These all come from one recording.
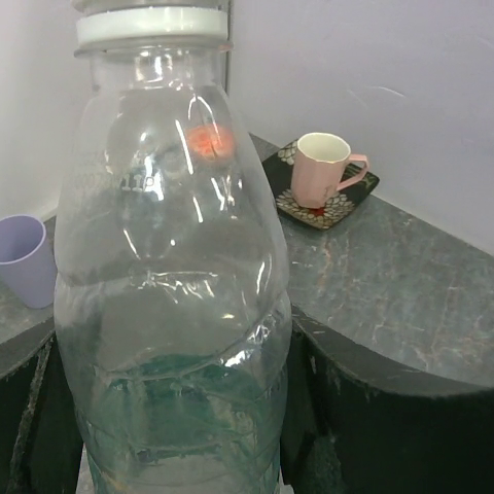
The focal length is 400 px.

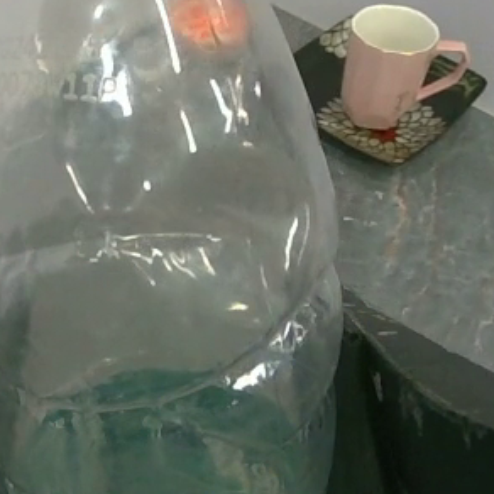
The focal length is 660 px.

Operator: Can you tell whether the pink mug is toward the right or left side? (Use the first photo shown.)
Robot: right
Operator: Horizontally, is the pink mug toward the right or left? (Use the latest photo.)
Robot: right
